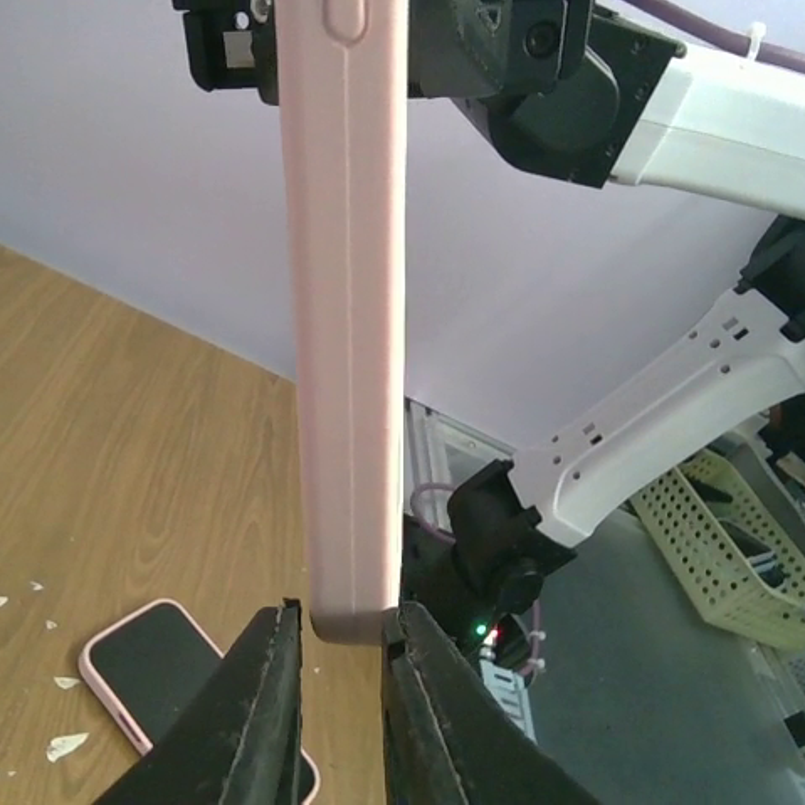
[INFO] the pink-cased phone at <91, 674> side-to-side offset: Left 13.6 cm
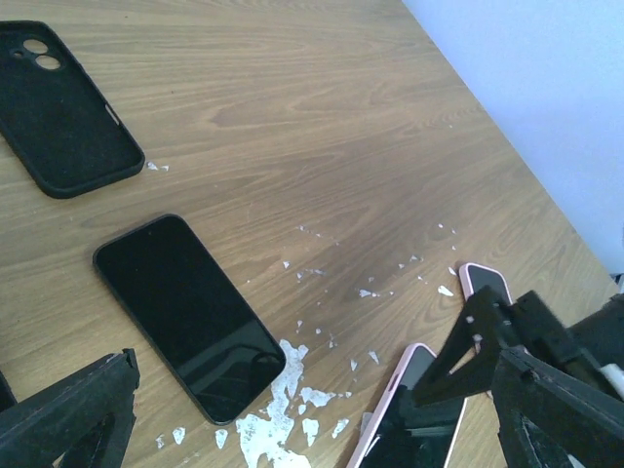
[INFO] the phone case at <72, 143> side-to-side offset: Left 17.8 cm
